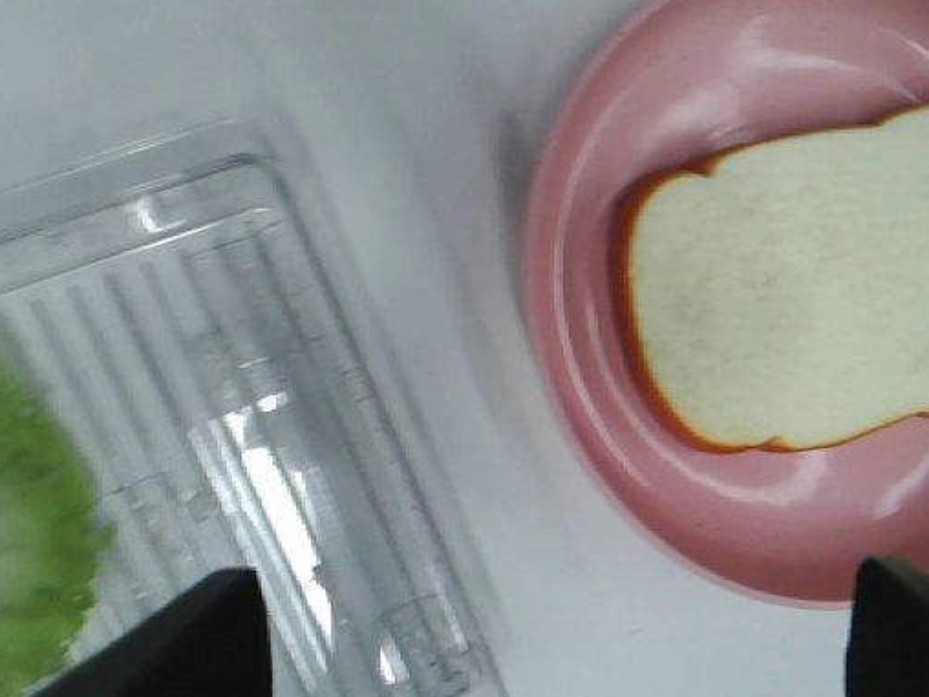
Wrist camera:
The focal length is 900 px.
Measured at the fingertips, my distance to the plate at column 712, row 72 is 9.1 inches.
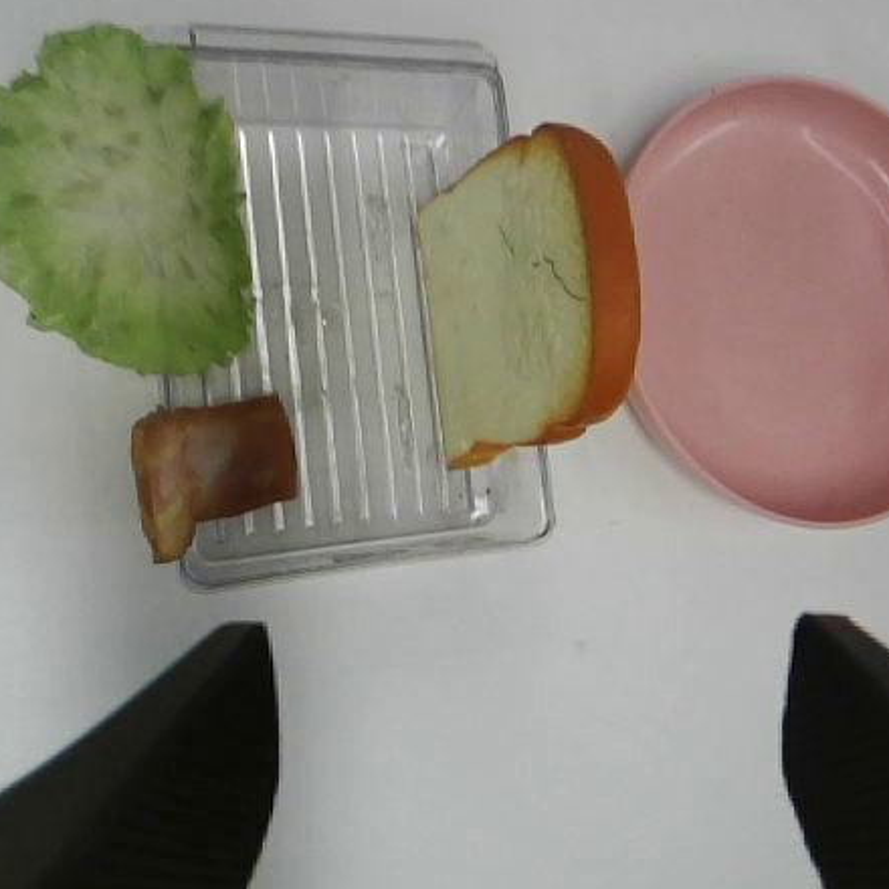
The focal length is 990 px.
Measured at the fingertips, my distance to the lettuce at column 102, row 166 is 10.3 inches.
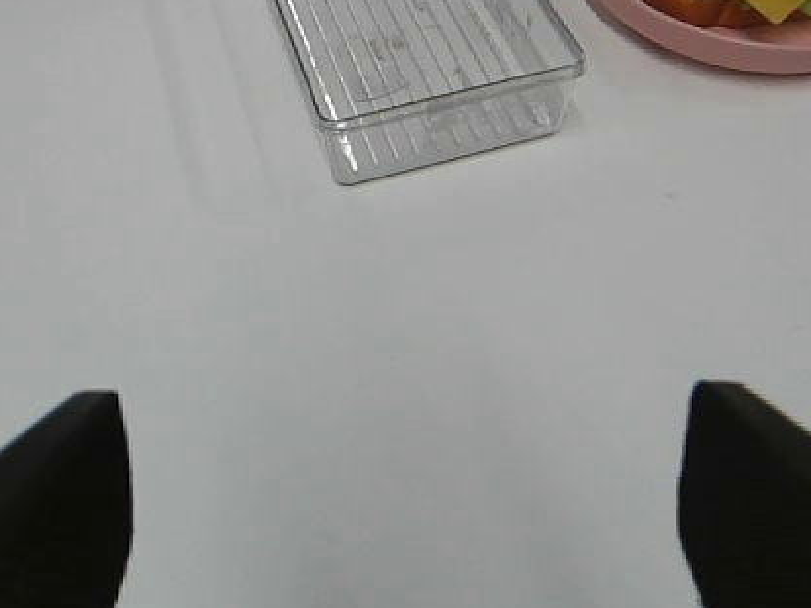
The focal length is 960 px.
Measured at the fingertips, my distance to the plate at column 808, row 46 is 17.6 inches.
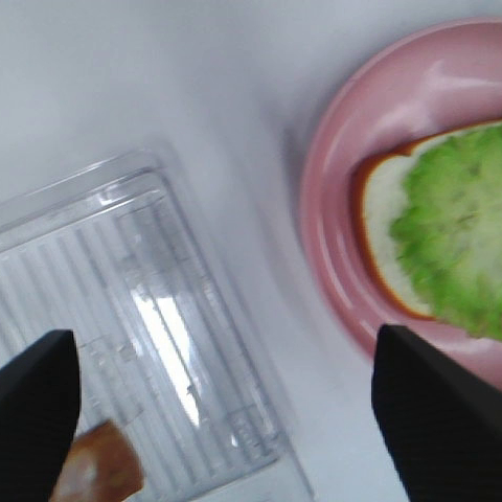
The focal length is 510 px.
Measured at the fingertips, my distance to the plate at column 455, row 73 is 9.6 inches.
